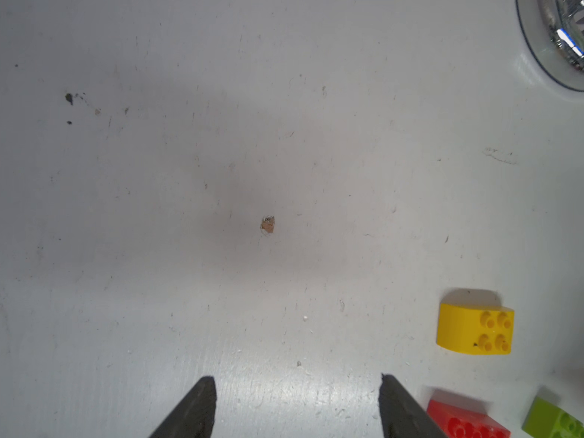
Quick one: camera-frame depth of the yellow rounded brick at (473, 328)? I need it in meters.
0.188 meters, roughly.
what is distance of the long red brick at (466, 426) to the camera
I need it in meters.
Depth: 0.193 meters.
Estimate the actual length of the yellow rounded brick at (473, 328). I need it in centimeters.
Approximately 5.8 centimeters.
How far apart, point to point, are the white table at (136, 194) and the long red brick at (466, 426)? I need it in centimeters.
I get 28.5 centimeters.
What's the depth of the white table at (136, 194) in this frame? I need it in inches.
Depth: 6.0 inches.
